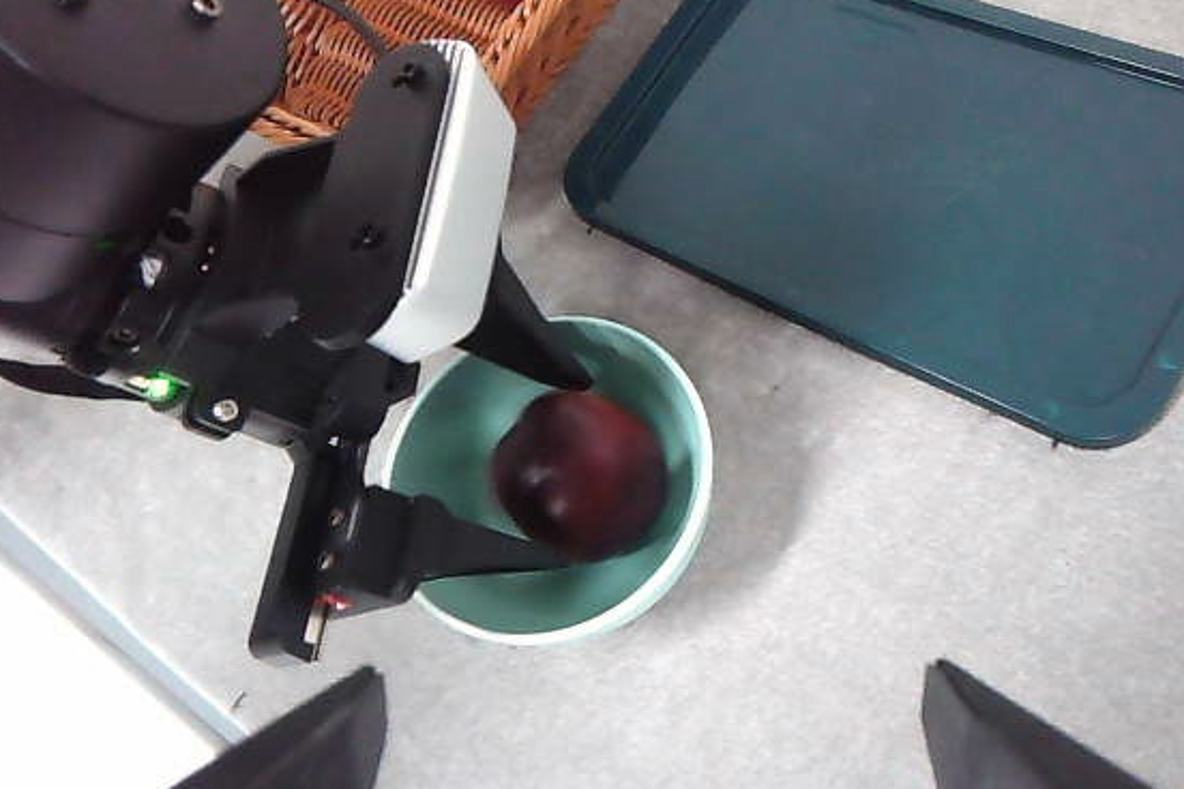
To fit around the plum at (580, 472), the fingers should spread 6.1 centimeters.
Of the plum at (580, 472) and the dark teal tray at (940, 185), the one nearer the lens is the plum.
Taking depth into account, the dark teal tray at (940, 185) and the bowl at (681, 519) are 17.6 centimeters apart.
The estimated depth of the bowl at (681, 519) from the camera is 34.4 centimeters.
